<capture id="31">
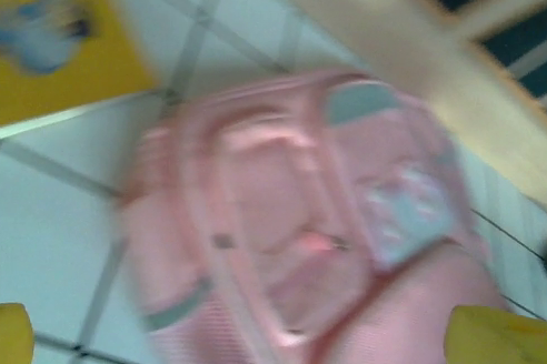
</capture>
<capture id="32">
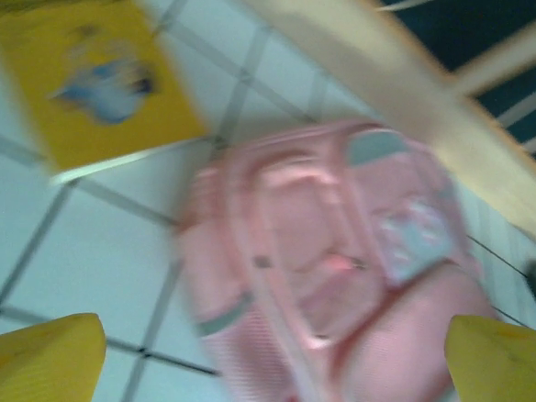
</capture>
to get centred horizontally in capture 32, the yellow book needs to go right.
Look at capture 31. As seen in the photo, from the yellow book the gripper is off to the right.
